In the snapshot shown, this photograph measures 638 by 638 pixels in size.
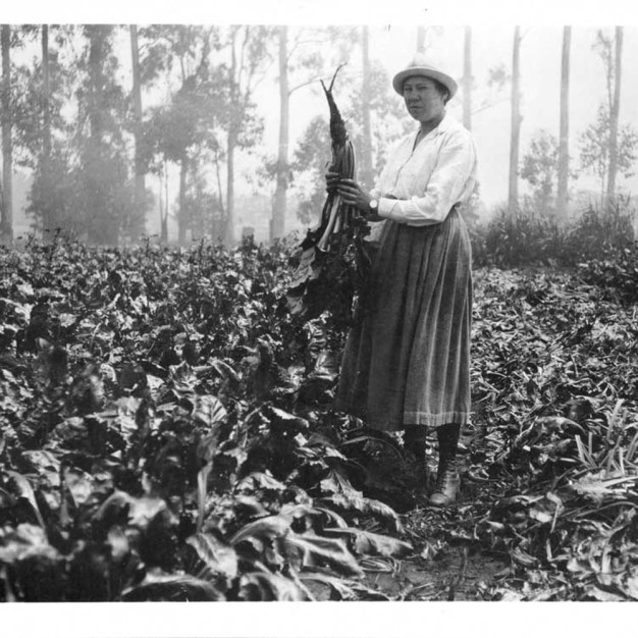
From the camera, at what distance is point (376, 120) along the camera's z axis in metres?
16.0

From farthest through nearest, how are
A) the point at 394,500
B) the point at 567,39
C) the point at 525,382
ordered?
the point at 567,39
the point at 525,382
the point at 394,500

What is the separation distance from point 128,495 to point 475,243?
33.1 feet

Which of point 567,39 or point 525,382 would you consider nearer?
point 525,382

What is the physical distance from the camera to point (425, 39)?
12.3 ft

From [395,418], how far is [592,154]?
9.90 m

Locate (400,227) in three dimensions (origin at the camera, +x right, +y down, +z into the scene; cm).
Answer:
(34, -38, 273)

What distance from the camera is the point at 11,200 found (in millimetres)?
7504

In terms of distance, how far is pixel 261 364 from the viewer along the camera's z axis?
7.89 feet

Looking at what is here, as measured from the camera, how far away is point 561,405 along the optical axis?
304cm

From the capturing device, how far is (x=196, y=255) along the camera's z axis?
846cm

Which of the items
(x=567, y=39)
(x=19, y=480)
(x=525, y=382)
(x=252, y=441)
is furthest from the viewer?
(x=567, y=39)

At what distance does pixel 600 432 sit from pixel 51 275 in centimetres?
408

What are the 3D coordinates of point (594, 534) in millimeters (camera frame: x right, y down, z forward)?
(957, 748, 2258)

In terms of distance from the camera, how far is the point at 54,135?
8.41 metres

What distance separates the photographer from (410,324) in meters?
2.66

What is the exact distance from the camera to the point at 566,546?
7.56 feet

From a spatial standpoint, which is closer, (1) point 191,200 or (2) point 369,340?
(2) point 369,340

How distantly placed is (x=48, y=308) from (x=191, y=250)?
6185 millimetres

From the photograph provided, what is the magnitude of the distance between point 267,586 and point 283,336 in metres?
1.43

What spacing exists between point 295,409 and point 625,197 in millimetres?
9740

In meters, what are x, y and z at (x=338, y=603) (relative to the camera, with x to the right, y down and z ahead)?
(0.06, 0.88, 2.01)

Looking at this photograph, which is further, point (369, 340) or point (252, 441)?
point (369, 340)
